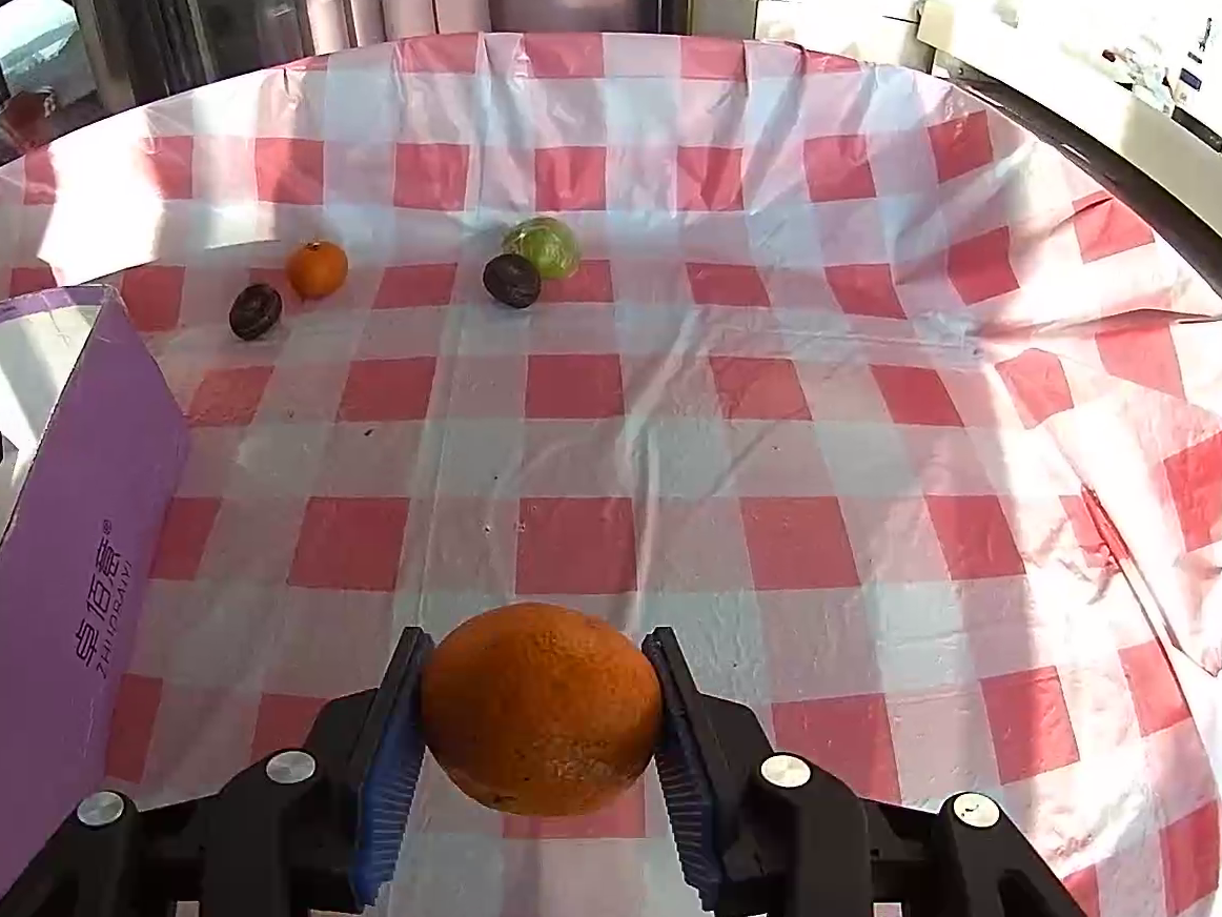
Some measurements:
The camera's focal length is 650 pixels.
Query: Check whether the orange measures more than 0.022 m from side to side.
Result: Yes.
Query: The orange is how far from the camera? Tell me briefly.
Result: Maybe 0.088 m.
Query: How far are the orange near x=542, y=708 and the checked cloth near x=744, y=463 from each other? Tell me briefly.
Result: About 0.277 m.
